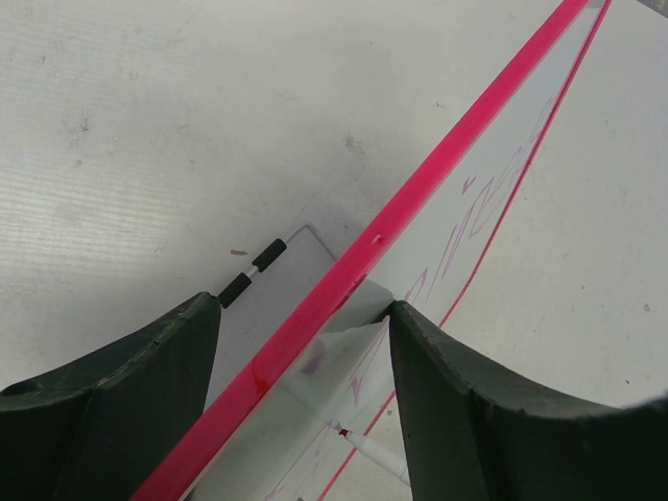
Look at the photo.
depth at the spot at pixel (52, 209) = 263 millimeters.
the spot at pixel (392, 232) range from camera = 101 millimeters.
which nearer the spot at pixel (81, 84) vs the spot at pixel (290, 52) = The spot at pixel (81, 84).
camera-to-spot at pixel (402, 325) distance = 119 millimeters.
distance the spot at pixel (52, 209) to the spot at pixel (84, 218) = 18 millimeters.
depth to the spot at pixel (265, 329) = 326 millimeters.
